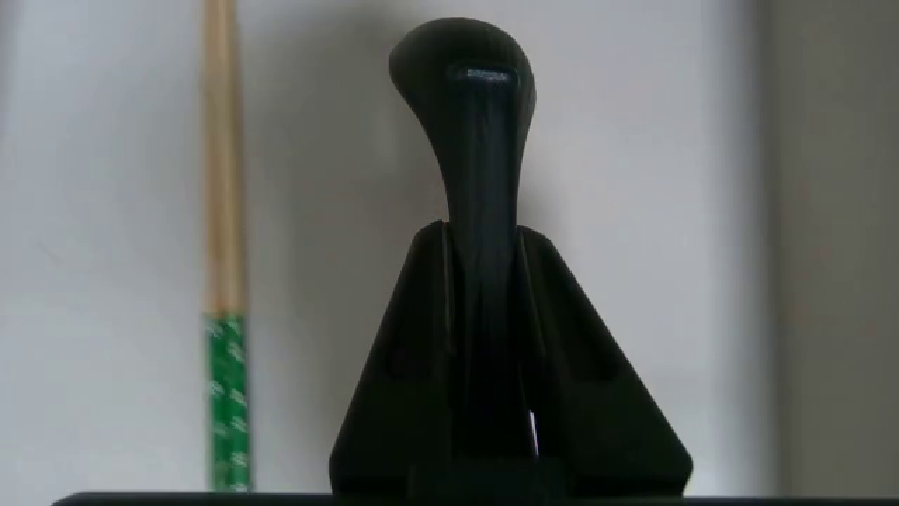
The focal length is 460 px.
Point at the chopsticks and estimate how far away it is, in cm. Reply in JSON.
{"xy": [219, 281], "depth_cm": 19.3}
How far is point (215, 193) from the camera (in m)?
0.198
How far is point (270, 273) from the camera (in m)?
0.200
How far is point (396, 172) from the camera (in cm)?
20.4
